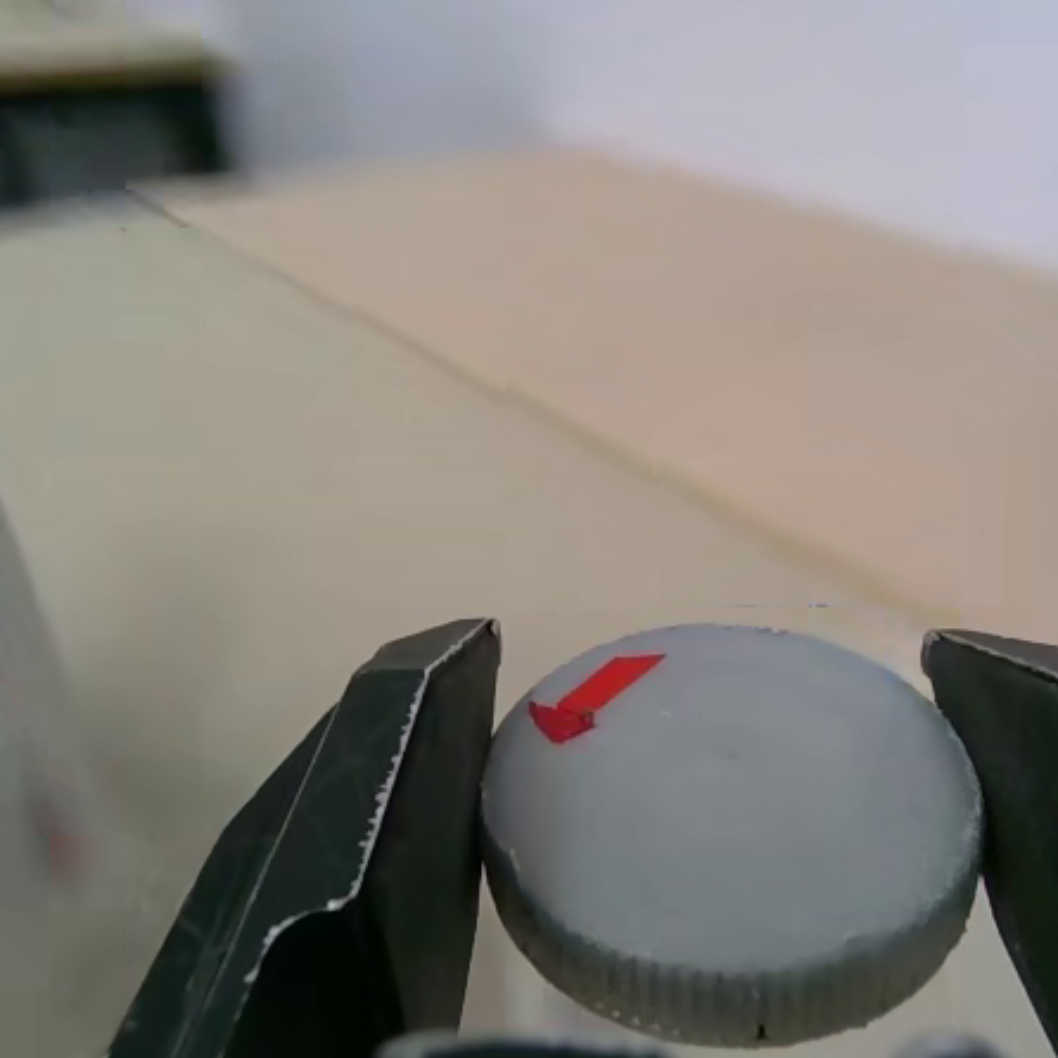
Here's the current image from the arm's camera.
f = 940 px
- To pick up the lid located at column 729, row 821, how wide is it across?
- About 4.3 centimeters, judging by the image.
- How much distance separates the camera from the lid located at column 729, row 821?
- It's 8.0 centimeters away.
